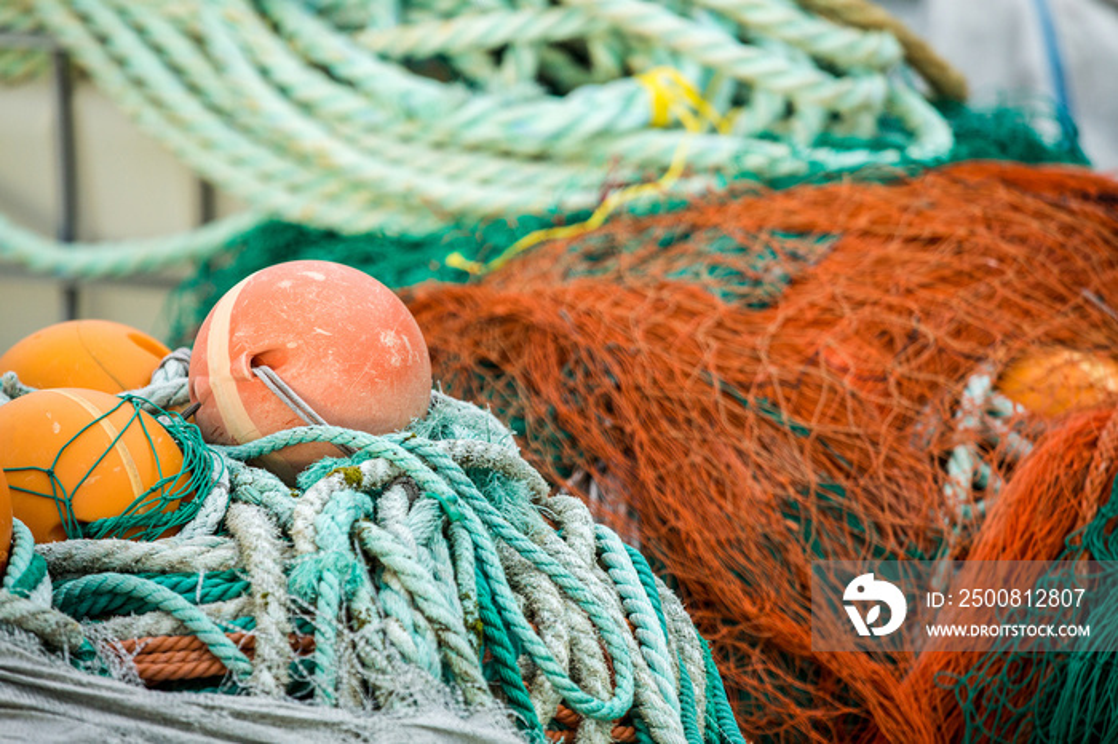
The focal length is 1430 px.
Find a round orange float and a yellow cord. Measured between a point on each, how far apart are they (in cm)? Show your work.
Round orange float: at (309, 356), depth ≈ 109.3 cm
Yellow cord: at (663, 112), depth ≈ 205.0 cm
Gap across the image ≈ 49.5 cm
Depth gap = 205.0 − 109.3 = 95.7 cm
Straight-line distance = √(gap across the image² + depth gap²) = √(49.5² + 95.7²) = 107.7 cm
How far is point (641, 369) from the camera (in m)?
1.448
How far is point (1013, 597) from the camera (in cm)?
124.5
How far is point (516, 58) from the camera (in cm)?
210.6
